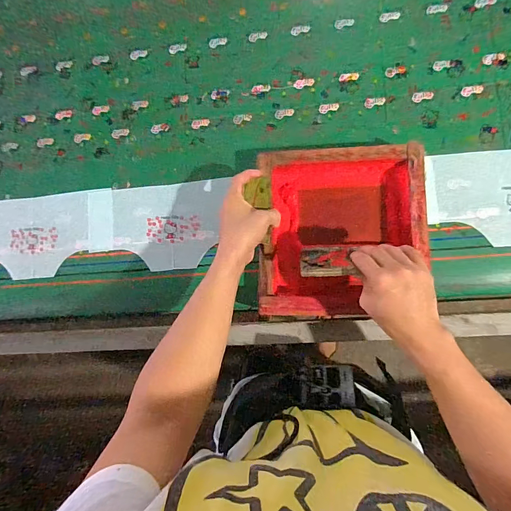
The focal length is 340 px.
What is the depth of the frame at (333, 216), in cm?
54.4
